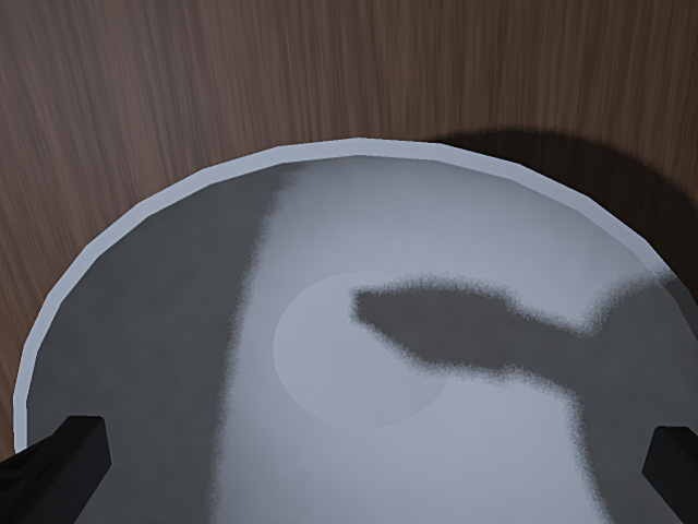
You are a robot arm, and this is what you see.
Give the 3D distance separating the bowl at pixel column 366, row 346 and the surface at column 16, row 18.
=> 6.1 in
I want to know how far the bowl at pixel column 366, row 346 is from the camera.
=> 6.7 in
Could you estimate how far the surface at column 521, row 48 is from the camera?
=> 5.4 in
